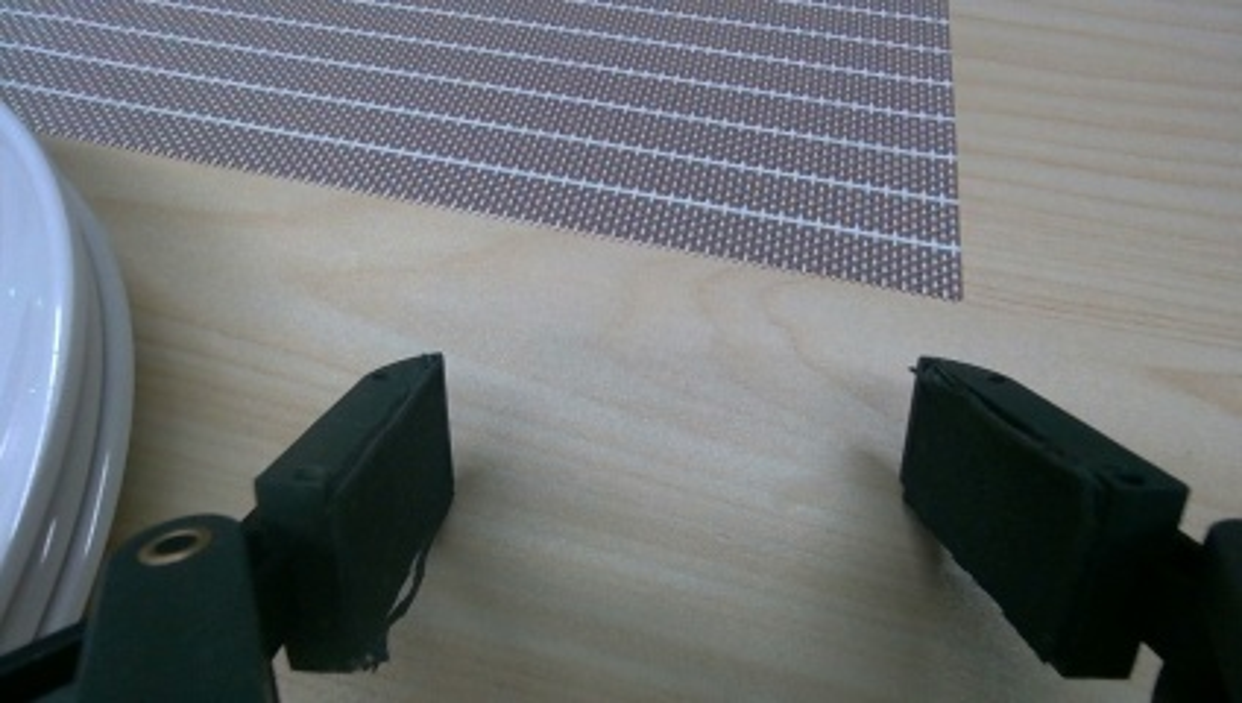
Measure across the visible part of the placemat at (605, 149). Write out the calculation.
True span ≈ 18.5 cm
Opposite edges: (127, 149), (953, 149)
Apparent span = 953 - 127 = 826 px
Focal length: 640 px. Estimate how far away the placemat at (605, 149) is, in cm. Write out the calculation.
Distance = focal length × true span / apparent span = 640 × 18.5 / 826 = 14.3 cm
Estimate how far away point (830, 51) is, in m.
0.157
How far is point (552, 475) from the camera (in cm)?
10.4
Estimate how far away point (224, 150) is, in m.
0.142
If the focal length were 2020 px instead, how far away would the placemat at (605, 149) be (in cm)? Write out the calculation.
Distance = focal length × true span / apparent span = 2020 × 18.5 / 826 = 45.2 cm
